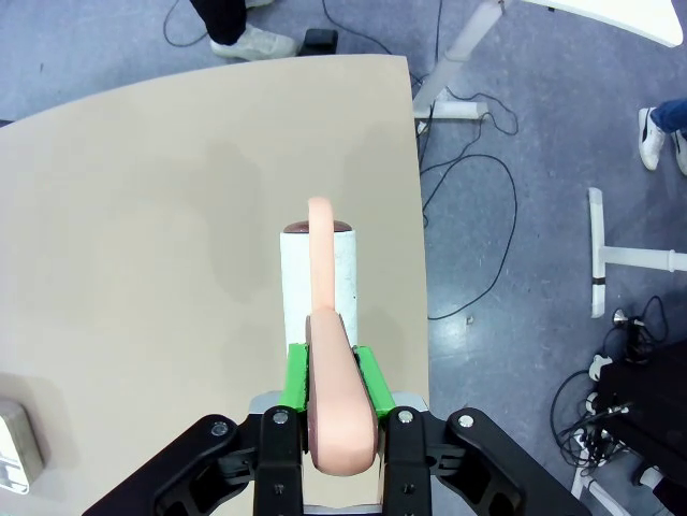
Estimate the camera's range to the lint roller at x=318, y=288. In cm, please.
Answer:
Depth: 17.9 cm.
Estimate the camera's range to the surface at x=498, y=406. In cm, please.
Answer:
Depth: 135.9 cm.
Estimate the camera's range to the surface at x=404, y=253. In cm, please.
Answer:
Depth: 37.7 cm.
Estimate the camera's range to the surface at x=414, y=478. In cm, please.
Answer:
Depth: 8.1 cm.
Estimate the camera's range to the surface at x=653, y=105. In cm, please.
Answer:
Depth: 133.3 cm.
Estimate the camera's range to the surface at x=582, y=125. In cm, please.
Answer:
Depth: 132.1 cm.
